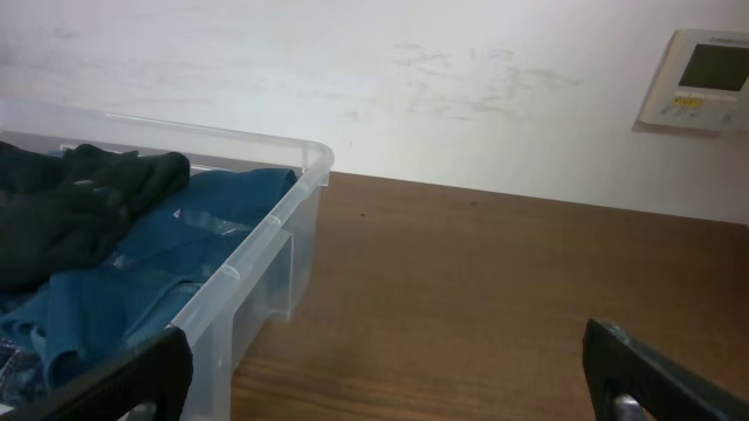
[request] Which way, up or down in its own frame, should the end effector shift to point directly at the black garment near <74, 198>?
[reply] down
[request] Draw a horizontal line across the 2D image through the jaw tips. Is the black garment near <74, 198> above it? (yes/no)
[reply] yes
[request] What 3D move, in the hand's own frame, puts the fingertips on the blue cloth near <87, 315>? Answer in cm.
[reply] left by 14.6 centimeters, down by 5.8 centimeters, forward by 8.0 centimeters
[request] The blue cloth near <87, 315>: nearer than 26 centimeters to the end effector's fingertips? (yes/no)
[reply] yes
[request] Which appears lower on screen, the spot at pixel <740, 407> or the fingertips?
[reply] the spot at pixel <740, 407>
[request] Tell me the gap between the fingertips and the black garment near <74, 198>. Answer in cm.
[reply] 25.0 centimeters
